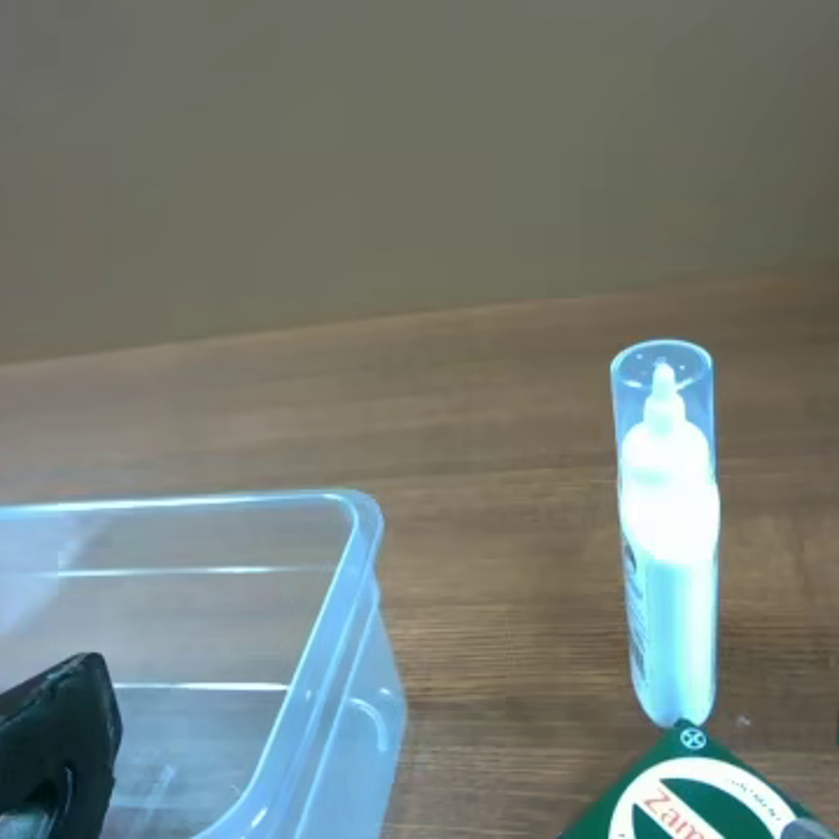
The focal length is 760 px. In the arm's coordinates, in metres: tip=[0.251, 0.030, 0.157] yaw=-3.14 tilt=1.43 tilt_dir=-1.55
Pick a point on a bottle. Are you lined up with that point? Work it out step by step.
Bottle: at (684, 674)
Where the gripper would land if lowered vertically: below the image
Gap right in the image: about 0.041 m
Gap up in the image: about 0.105 m
Image right, in the arm's axes = (cos(yaw), sin(yaw)) = (cos(-3.14), sin(-3.14)) = (-1.000, -0.002)
Image up, in the arm's axes = (-sin(yaw), cos(yaw)) = (0.002, -1.000)
Move = gap right * image right + gap up * image up = 0.041 * (-1.000, -0.002) + 0.105 * (0.002, -1.000) = (-0.041, -0.105) m
Target = tip + move = (0.251, 0.030) + (-0.041, -0.105) = (0.210, -0.075) m
Distance to move = sqrt((-0.041)^2 + (-0.105)^2) = 0.113 m
Lined up (within 0.02 m)? 0.113 >= 0.02, so no
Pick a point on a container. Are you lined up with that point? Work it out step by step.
Container: at (213, 586)
Where the gripper would land if lowered vertically: below the image
Gap right in the image: about -0.133 m
Gap up in the image: about 0.152 m
Image right, in the arm's axes = (cos(yaw), sin(yaw)) = (cos(-3.14), sin(-3.14)) = (-1.000, -0.002)
Image up, in the arm's axes = (-sin(yaw), cos(yaw)) = (0.002, -1.000)
Move = gap right * image right + gap up * image up = -0.133 * (-1.000, -0.002) + 0.152 * (0.002, -1.000) = (0.133, -0.152) m
Target = tip + move = (0.251, 0.030) + (0.133, -0.152) = (0.384, -0.122) m
Distance to move = sqrt(0.133^2 + (-0.152)^2) = 0.202 m
Lined up (within 0.02 m)? 0.202 >= 0.02, so no
